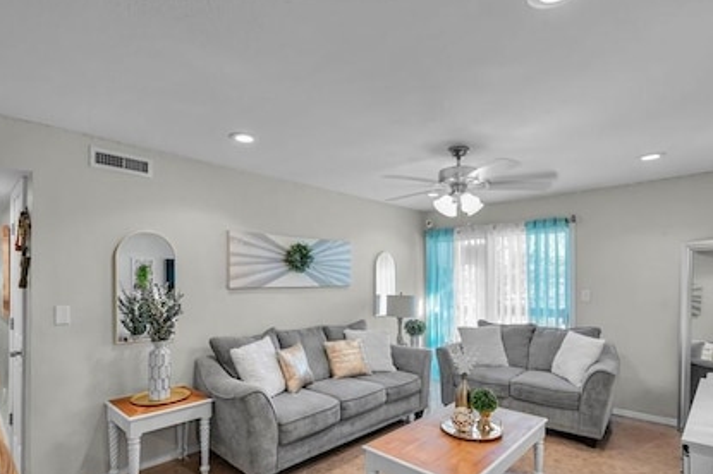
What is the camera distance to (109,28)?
5.66 ft

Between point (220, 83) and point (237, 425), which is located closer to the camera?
point (220, 83)

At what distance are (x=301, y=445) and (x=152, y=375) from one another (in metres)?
1.17

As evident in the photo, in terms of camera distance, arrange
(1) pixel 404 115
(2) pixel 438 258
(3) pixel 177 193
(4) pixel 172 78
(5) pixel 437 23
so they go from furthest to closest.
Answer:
(2) pixel 438 258 > (3) pixel 177 193 > (1) pixel 404 115 > (4) pixel 172 78 > (5) pixel 437 23

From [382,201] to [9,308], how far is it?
388cm

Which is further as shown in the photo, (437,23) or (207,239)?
(207,239)

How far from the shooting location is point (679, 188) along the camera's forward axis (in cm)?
403

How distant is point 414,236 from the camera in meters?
5.83

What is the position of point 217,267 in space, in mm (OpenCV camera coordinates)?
(-1214, 283, 3532)

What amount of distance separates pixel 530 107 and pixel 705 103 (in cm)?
99

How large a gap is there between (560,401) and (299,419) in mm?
2274

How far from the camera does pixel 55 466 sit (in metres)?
2.55

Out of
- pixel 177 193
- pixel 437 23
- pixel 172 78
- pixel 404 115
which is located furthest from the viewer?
pixel 177 193

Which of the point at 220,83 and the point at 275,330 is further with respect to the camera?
the point at 275,330

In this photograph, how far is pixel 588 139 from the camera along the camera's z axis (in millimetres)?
2996

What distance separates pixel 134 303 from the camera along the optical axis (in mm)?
2874

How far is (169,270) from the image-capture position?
3232 millimetres

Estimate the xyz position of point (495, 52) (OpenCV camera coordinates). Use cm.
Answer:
(62, -80, 189)

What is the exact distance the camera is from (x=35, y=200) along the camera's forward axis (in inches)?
104

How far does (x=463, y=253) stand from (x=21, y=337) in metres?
4.67

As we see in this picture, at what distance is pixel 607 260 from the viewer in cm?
438

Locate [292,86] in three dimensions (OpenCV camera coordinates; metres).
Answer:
(-0.33, -0.77, 2.21)

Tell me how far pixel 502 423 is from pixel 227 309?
7.87ft
